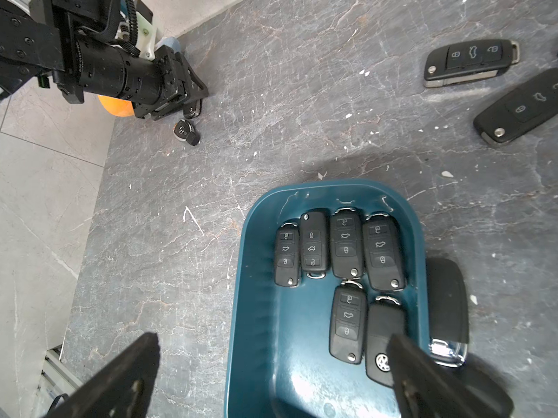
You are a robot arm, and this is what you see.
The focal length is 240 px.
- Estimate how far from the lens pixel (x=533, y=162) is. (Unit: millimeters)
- 199 mm
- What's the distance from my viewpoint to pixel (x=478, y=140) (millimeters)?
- 220 mm
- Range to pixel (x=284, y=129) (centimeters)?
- 33.2 cm
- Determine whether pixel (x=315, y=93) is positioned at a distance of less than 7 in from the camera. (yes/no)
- No
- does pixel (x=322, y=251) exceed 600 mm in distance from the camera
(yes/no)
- No
